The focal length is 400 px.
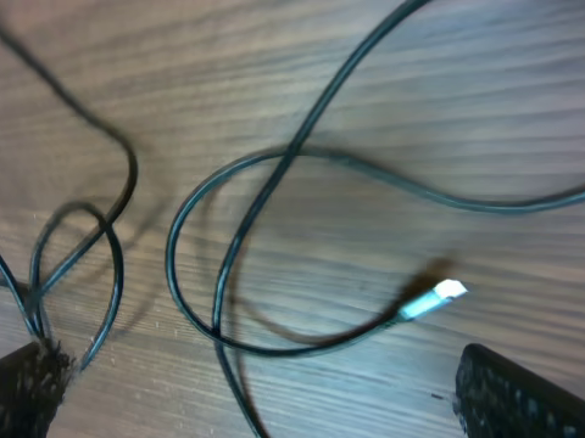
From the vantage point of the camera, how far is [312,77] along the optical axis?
0.611ft

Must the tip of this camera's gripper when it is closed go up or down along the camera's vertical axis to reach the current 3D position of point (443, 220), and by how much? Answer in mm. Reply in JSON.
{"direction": "up", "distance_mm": 34}

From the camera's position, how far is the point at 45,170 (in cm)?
23.1

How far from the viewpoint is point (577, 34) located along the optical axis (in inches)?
6.37

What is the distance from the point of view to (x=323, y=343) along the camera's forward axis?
0.217 metres

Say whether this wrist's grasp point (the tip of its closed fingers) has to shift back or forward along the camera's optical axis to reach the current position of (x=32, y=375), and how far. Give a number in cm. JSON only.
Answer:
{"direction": "back", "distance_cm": 2.0}

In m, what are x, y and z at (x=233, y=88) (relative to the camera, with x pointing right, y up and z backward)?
(-0.030, 0.065, -0.195)

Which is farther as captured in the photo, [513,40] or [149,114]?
[149,114]

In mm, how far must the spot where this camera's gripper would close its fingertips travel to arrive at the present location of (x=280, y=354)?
135

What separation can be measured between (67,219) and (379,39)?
0.204 metres

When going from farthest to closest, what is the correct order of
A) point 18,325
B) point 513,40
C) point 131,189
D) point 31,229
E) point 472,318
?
1. point 18,325
2. point 31,229
3. point 131,189
4. point 472,318
5. point 513,40

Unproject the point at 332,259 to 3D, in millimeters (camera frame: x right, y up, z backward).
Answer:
(20, -21, -205)

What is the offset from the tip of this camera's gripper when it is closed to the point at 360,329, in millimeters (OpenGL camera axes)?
(42, -24, -116)

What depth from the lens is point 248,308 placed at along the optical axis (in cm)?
22.2

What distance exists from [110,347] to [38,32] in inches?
7.70

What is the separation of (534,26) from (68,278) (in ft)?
0.921

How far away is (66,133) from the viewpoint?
222 mm

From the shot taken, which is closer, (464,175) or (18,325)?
(464,175)

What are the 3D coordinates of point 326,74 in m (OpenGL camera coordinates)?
(0.015, 0.067, -0.185)

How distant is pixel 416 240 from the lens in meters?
0.194

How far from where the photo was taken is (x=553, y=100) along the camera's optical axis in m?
0.169

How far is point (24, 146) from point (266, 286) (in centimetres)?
17.1

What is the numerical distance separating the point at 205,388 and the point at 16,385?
0.187 meters

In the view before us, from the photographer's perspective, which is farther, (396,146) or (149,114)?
(149,114)

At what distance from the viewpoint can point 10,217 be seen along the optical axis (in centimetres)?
24.6

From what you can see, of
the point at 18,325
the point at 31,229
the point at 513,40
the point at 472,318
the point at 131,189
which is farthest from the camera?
the point at 18,325

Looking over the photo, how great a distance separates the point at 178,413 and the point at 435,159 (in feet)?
0.713
